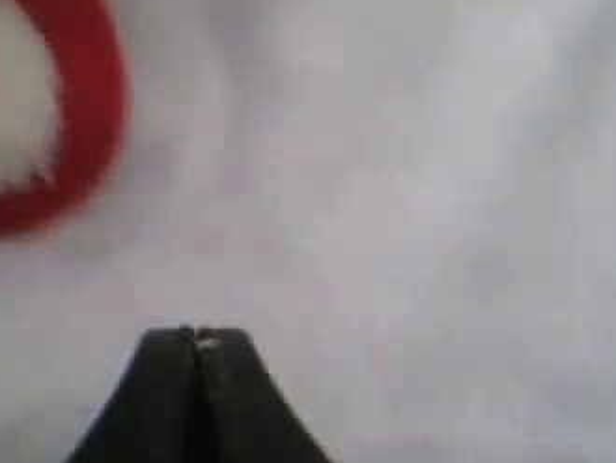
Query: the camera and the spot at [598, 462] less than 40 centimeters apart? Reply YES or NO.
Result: YES
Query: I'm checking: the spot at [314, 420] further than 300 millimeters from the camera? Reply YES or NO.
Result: NO
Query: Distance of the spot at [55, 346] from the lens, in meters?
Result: about 0.151 meters
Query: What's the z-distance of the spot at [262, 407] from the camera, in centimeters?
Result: about 9.6 centimeters
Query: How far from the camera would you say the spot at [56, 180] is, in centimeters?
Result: about 14.9 centimeters
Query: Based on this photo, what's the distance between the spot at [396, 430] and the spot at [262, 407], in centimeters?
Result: about 7.6 centimeters
